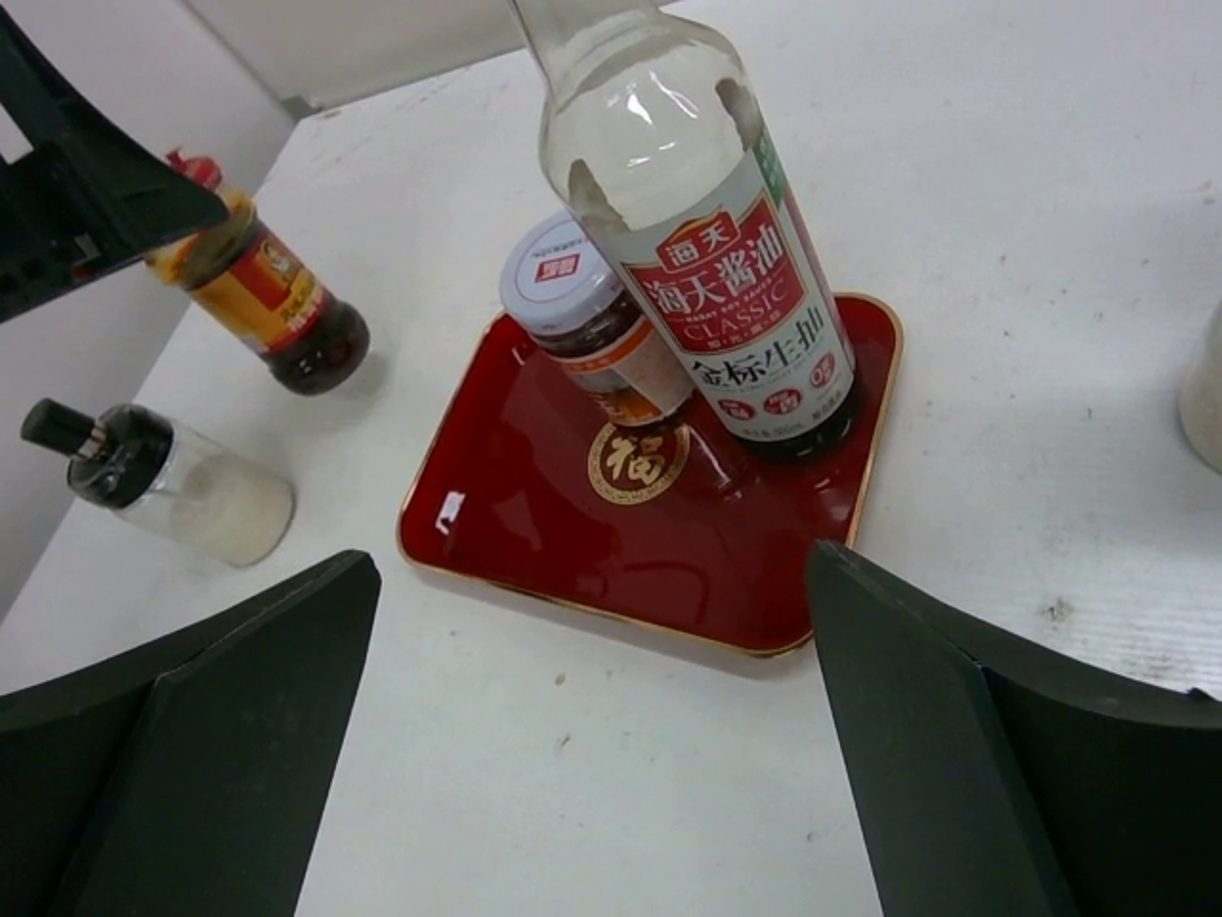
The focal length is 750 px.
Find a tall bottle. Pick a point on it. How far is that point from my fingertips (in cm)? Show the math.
Where the fingertips would meet: pixel (588, 562), depth ≈ 14.9 cm
Tall bottle: pixel (655, 148), depth ≈ 19.9 cm
Ahead = object depth − fingertip depth = 19.9 − 14.9 = 5.0 cm
Right of the fingertips ≈ 1.6 cm
Down from the fingertips ≈ -10.4 cm
Distance = √(ahead² + right² + down²) = √(5.0² + 1.6² + (-10.4)²) = 11.6 cm
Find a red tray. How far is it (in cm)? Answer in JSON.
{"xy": [676, 533], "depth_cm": 34.1}
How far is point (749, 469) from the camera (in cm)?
33.9
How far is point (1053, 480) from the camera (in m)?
0.280
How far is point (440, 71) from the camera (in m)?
0.736
